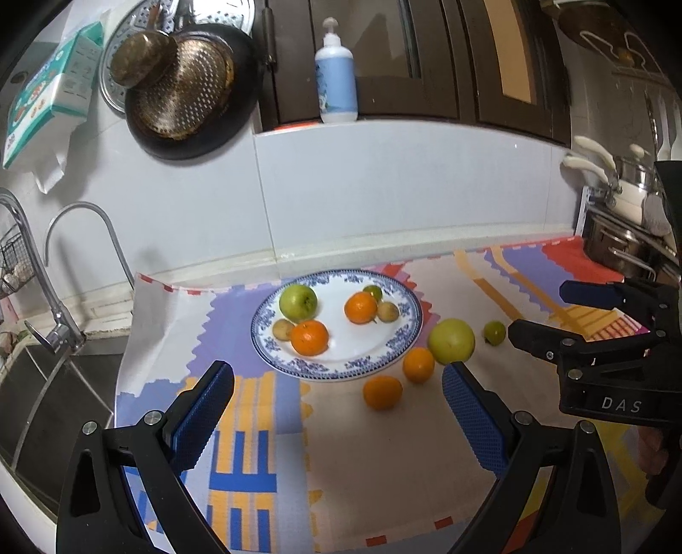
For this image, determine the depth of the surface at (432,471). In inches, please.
roughly 6.3 inches
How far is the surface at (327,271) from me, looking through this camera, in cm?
roughly 42.7 centimetres
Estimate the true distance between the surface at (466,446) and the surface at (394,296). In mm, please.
roughly 224 millimetres
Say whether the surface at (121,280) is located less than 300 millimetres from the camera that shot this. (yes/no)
no
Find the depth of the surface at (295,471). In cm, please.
roughly 17.5 centimetres
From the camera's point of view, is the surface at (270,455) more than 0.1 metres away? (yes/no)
yes
